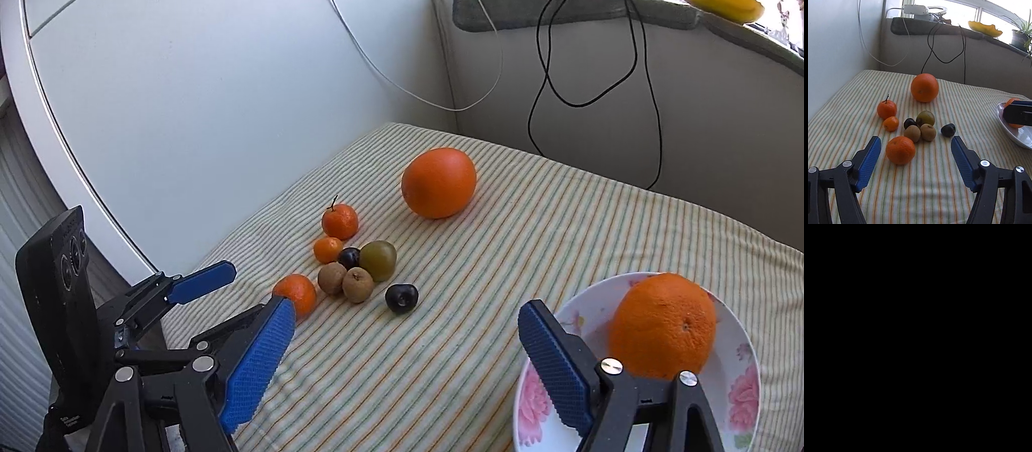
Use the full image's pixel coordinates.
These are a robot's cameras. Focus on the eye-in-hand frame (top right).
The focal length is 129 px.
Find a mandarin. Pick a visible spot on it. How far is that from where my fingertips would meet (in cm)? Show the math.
Where the fingertips would meet: at (916, 138), depth: about 13.1 cm
Mandarin: at (900, 150), depth: about 15.2 cm
Forward = object depth - fingertip depth = 15.2 - 13.1 = 2.1 cm
Right of the fingertips: about -1.9 cm
Down from the fingertips: about 2.2 cm
Distance = sqrt(forward^2 + right^2 + down^2) = sqrt(2.1^2 + (-1.9)^2 + 2.2^2) = 3.6 cm
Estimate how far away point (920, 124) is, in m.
0.217
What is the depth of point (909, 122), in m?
0.213
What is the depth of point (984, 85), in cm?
60.6
